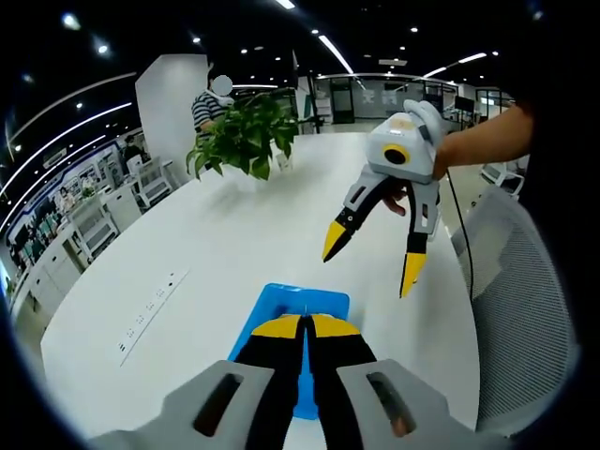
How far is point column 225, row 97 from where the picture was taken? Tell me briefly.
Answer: The camera is 1.17 meters from point column 225, row 97.
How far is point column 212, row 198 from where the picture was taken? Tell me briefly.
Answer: The camera is 0.73 meters from point column 212, row 198.
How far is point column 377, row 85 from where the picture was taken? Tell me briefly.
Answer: The camera is 4.58 meters from point column 377, row 85.
